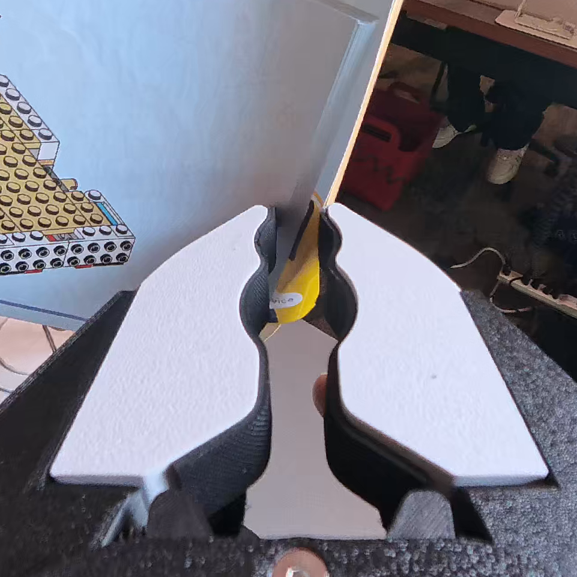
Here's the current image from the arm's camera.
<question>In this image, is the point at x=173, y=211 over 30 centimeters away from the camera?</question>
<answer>no</answer>
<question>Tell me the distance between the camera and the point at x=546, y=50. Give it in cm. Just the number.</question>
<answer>106.2</answer>
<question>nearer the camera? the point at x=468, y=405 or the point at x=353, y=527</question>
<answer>point at x=468, y=405</answer>
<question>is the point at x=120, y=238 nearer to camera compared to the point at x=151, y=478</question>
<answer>no</answer>
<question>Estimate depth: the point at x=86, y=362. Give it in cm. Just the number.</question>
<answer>8.2</answer>
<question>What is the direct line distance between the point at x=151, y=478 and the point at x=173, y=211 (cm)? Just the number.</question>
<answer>9.6</answer>
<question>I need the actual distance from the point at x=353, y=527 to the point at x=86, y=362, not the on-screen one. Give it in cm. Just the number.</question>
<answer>25.9</answer>
